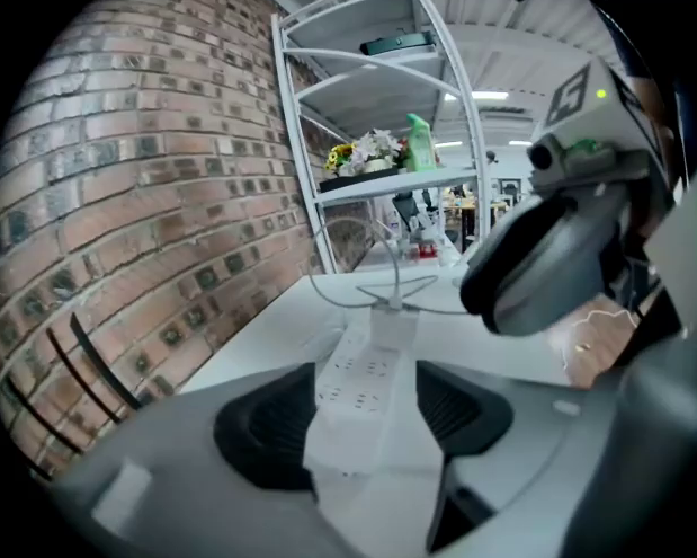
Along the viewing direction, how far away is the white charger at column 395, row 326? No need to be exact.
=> 18 centimetres
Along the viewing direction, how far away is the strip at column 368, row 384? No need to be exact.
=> 17 centimetres
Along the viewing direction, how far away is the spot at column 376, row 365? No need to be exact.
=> 19 centimetres
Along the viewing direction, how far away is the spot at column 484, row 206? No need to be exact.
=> 38 centimetres
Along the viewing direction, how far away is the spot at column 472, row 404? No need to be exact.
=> 4 centimetres
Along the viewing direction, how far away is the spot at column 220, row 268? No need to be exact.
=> 33 centimetres
